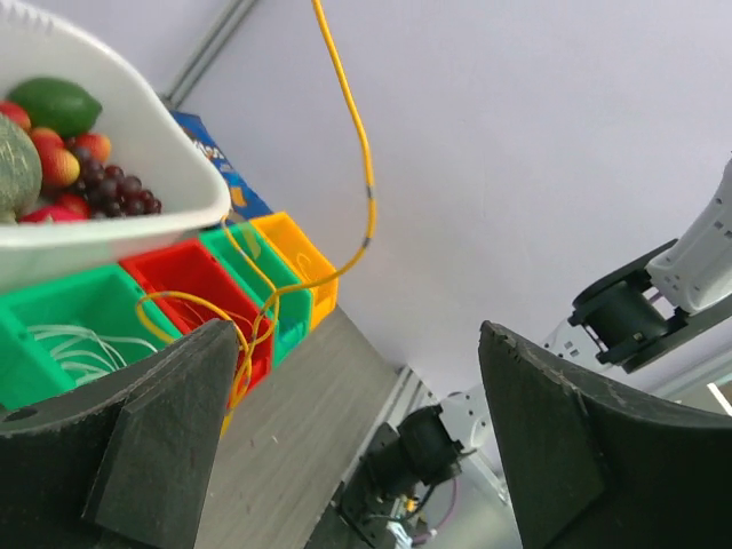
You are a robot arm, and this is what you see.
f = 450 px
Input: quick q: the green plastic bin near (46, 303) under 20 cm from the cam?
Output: no
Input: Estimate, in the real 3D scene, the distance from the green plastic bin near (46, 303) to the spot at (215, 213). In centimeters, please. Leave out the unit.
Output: 16.9
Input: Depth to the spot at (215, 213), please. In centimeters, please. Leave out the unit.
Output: 45.7
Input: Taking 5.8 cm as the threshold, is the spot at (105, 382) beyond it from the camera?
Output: yes
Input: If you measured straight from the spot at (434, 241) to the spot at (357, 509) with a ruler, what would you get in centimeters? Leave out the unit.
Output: 46.9
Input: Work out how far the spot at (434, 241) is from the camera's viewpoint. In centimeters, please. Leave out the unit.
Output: 82.6
